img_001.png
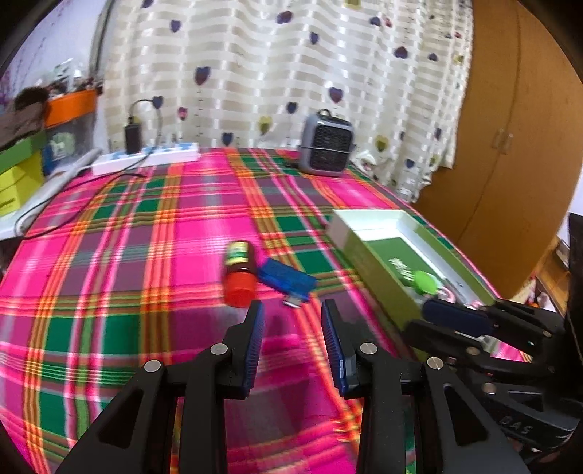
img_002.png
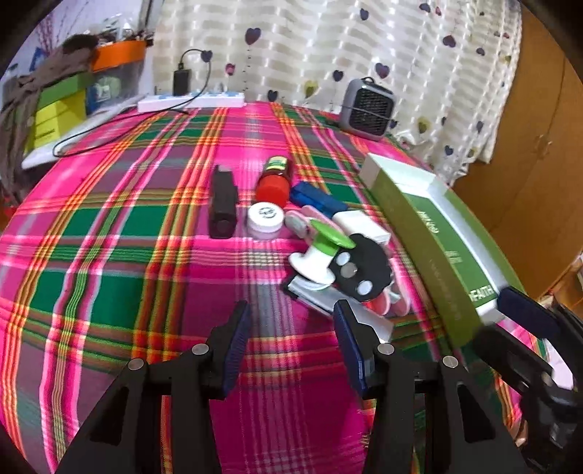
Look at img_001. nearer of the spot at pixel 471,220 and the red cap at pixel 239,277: the red cap at pixel 239,277
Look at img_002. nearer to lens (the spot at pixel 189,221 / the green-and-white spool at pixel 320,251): the green-and-white spool at pixel 320,251
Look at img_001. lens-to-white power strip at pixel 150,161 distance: 0.380 m
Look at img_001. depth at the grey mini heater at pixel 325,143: 0.423 m
